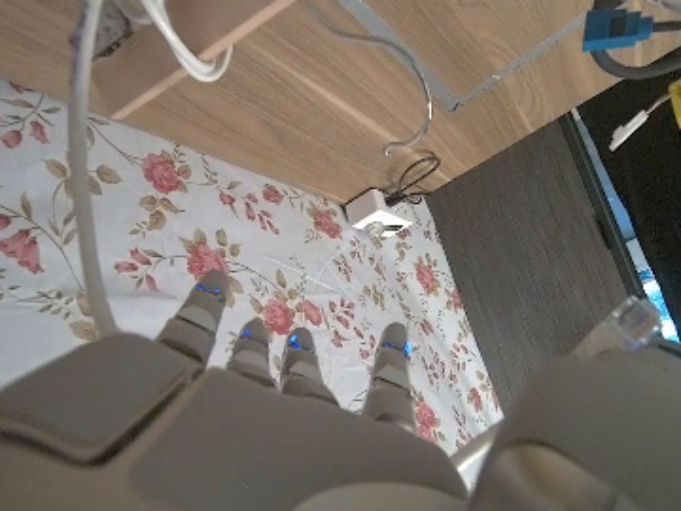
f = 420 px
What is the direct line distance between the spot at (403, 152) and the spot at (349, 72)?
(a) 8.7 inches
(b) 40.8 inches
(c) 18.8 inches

(a)

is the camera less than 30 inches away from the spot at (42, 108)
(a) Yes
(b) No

(a)

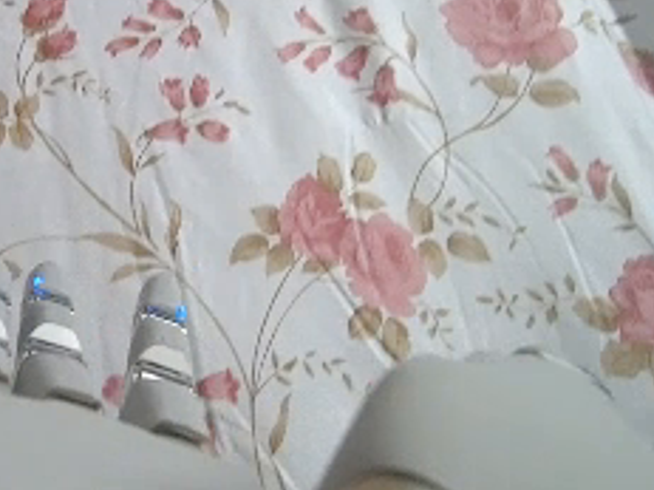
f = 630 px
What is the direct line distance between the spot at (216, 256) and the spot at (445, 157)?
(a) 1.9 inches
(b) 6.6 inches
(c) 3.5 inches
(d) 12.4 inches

(b)

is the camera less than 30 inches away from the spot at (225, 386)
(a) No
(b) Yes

(b)

